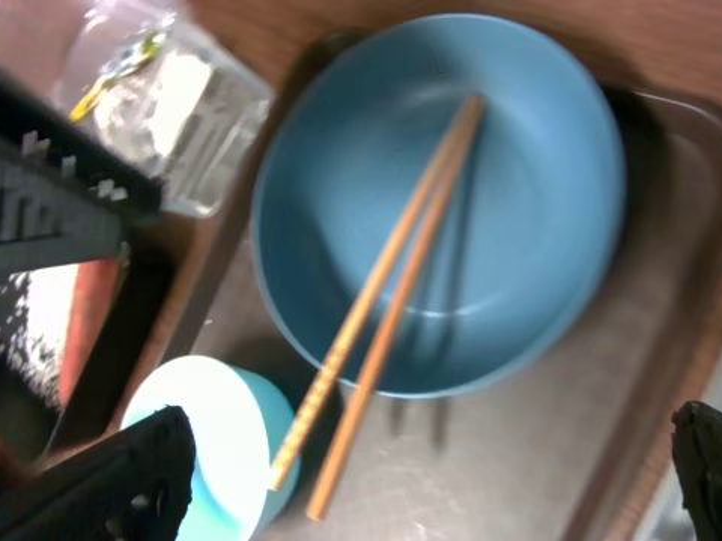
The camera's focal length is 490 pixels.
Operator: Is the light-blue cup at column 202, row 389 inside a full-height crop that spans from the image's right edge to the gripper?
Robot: no
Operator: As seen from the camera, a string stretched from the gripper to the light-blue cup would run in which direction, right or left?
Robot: left
